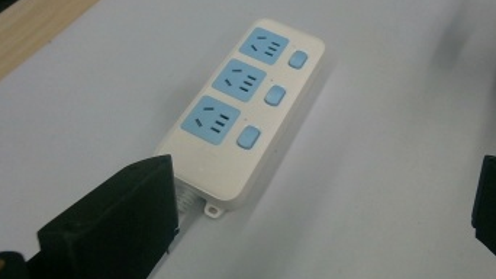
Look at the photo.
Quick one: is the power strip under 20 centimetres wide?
Yes.
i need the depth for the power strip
Roughly 23 centimetres.
